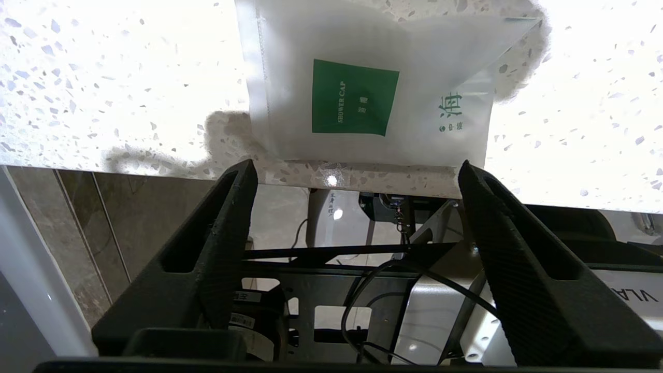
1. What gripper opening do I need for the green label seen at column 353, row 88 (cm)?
Looks like 3.1 cm.
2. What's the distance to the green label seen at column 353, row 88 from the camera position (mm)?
I'd say 126 mm.
